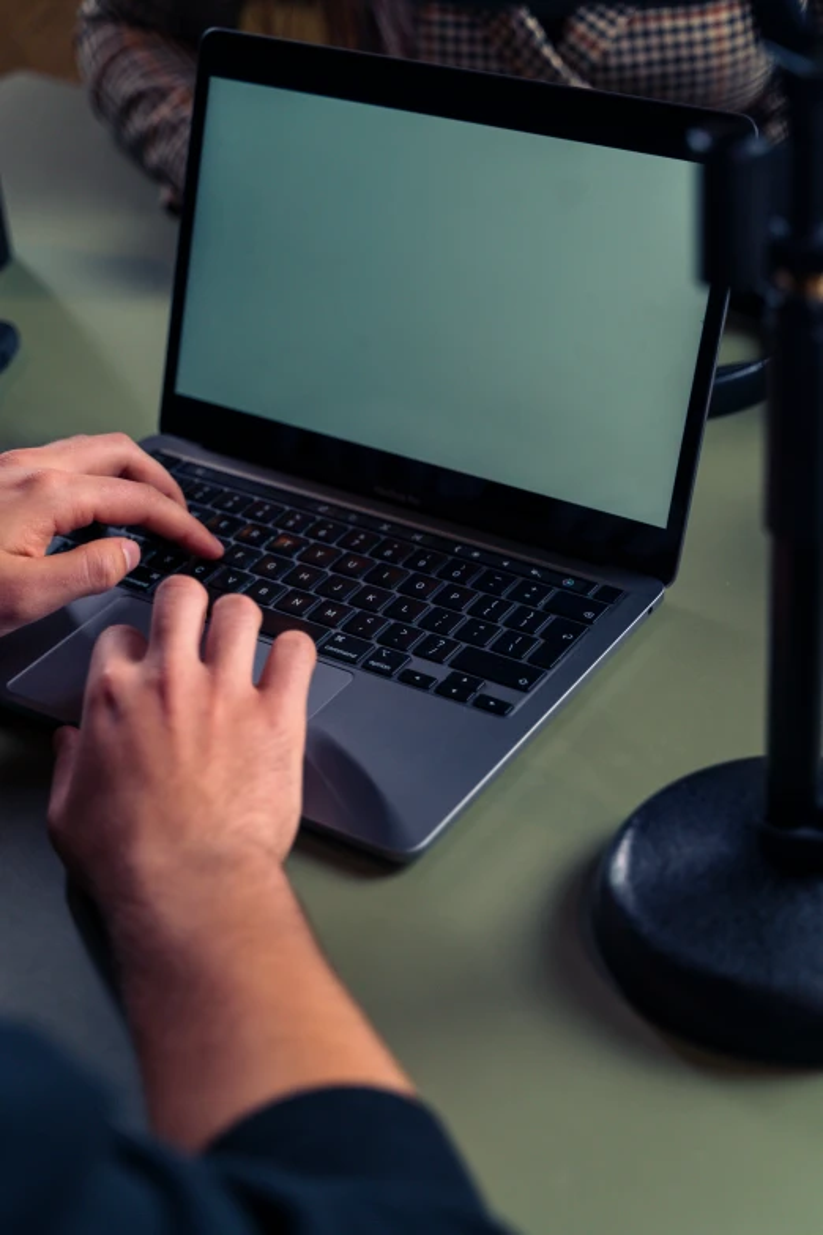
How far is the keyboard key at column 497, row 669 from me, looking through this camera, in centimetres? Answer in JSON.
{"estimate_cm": 90.9}

